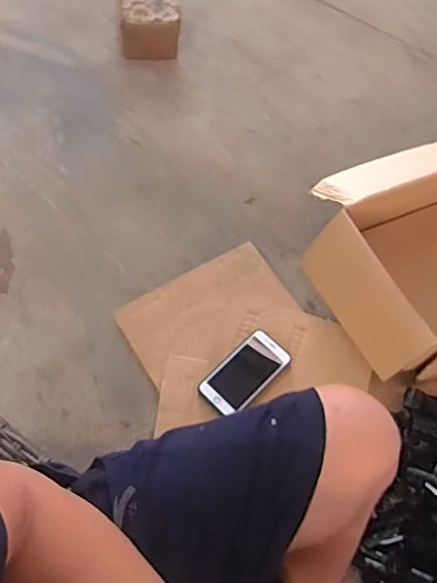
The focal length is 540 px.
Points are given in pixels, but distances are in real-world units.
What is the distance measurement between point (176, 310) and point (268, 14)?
0.884 meters

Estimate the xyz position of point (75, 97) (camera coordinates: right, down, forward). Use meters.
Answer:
(-0.317, -0.428, 1.158)

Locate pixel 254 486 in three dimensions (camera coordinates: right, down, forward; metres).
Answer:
(0.030, 0.178, 0.504)

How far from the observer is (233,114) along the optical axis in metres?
1.205

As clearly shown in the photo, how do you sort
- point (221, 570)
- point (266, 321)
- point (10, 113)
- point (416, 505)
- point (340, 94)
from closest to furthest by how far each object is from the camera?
point (221, 570)
point (416, 505)
point (266, 321)
point (10, 113)
point (340, 94)

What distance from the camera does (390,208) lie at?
1.050 meters

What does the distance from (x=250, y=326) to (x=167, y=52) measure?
0.668 meters

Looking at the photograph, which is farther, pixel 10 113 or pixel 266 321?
pixel 10 113

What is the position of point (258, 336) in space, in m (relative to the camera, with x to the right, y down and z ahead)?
(0.064, 0.078, 0.952)

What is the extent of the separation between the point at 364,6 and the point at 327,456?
1325 mm

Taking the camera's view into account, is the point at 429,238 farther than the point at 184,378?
Yes

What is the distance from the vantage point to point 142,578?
0.392 metres

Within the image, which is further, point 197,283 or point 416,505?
point 197,283

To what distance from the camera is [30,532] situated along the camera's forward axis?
363 mm

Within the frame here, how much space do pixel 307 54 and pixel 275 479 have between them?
112.9 cm

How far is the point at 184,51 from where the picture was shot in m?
1.272

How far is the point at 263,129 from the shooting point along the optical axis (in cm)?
119.7

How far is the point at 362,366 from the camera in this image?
38.05 inches

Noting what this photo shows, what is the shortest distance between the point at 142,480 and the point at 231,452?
8.9 centimetres

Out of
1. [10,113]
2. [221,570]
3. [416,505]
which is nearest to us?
[221,570]

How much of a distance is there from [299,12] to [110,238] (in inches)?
33.35

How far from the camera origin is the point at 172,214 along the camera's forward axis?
105.4 cm

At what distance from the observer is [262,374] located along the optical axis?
0.931 metres
